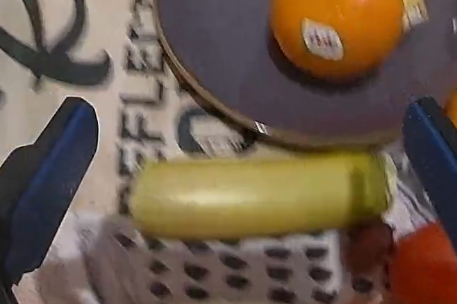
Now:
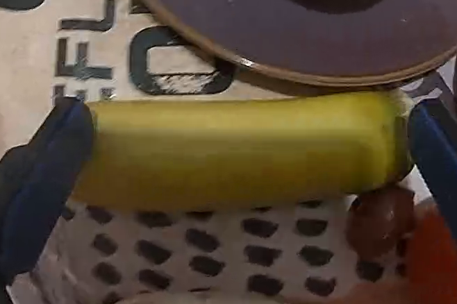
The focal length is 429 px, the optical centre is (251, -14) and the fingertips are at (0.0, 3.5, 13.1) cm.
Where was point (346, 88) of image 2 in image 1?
[341, 148]
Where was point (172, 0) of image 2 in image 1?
[209, 83]
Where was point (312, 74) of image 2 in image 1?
[316, 138]
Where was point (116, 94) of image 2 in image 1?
[169, 156]
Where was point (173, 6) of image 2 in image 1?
[209, 87]
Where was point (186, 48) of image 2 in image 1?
[221, 121]
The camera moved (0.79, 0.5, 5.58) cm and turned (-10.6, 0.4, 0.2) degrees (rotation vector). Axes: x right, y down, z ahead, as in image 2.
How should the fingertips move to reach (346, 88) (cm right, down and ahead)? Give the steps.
In image 1: (341, 148)
Lens distortion: too large to triangulate
Depth ≈ 14.5 cm
Right of the camera ≈ 3.3 cm
Down from the camera ≈ 3.6 cm
From the fingertips = (right, down, depth) - fingertips = (3.3, 3.6, 14.5) - (0.0, 3.5, 13.1) = (3.3, 0.1, 1.4) cm
Would closing now pinch that exact spot? maybe
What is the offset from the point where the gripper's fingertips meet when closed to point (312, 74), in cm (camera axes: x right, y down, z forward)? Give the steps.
In image 1: (316, 138)
Lens distortion: too large to triangulate
Depth ≈ 14.1 cm
Right of the camera = (x - centre x) · depth / focal length = (312 - 251) · 14.1 / 429 = 2.0 cm
Down from the camera = (y - centre y) · depth / focal length = (74 - (-14)) · 14.1 / 429 = 2.9 cm
From the fingertips = (right, down, depth) - fingertips = (2.0, 2.9, 14.1) - (0.0, 3.5, 13.1) = (2.0, -0.6, 1.0) cm
Would closing now pinch that exact spot? maybe
